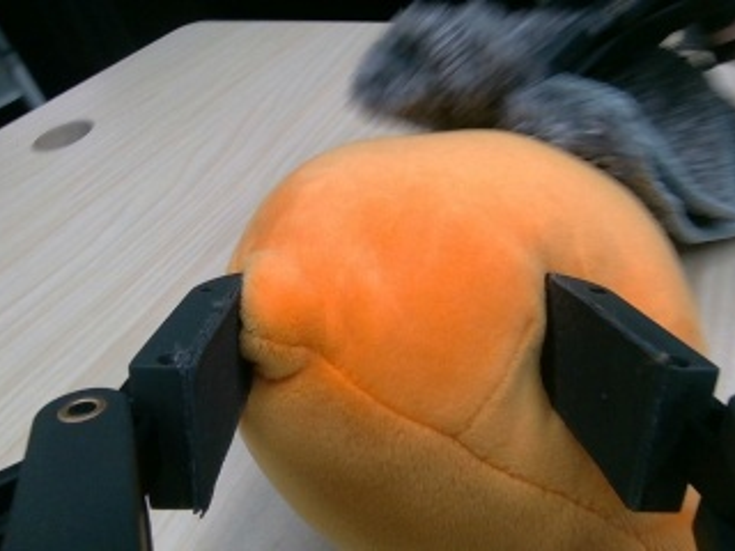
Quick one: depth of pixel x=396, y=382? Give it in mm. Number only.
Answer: 79
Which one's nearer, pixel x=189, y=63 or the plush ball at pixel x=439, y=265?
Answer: plush ball at pixel x=439, y=265
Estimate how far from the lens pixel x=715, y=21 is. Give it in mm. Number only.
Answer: 149
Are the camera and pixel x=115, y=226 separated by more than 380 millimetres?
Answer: nope
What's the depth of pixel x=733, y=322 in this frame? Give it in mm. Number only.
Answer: 191
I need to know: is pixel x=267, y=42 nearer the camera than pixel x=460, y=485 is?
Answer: nope
